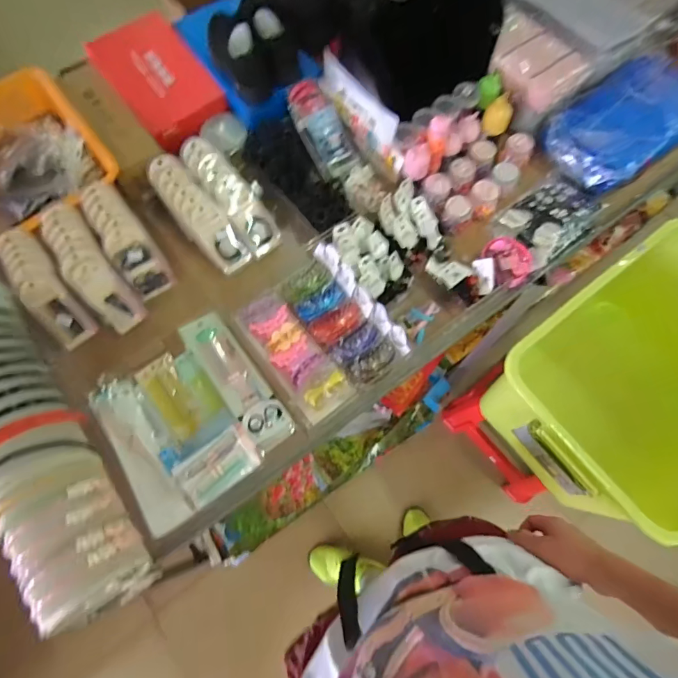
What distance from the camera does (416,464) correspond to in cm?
180.0

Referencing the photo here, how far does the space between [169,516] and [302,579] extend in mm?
874

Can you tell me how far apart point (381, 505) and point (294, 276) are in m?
1.02

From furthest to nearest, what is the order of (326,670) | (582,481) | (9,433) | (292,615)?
(292,615) → (582,481) → (9,433) → (326,670)

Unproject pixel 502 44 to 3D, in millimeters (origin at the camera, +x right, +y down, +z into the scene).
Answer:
(418, -750, 1076)

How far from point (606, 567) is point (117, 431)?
2.439ft

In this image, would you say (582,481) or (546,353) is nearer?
(582,481)

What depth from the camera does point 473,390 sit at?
1498 millimetres

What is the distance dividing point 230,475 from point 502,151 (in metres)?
0.90

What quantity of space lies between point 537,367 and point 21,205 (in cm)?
141.0

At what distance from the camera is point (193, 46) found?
1003 millimetres

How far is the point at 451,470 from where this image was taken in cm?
175.3

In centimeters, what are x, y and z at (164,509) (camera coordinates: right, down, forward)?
(-29.4, 28.8, 71.1)

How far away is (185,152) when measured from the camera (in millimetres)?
875

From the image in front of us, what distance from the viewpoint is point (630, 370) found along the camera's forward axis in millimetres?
1186

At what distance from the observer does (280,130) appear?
0.89 meters

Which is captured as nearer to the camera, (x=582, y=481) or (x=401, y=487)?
(x=582, y=481)

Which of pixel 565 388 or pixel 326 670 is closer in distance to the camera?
pixel 326 670

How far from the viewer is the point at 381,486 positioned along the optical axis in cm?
154.1

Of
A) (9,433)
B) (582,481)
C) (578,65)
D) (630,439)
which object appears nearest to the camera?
(9,433)

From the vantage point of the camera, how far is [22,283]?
30.43 inches

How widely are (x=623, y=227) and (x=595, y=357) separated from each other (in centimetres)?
83.5

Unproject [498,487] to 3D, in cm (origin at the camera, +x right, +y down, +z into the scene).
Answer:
(62.1, 58.1, 164.9)
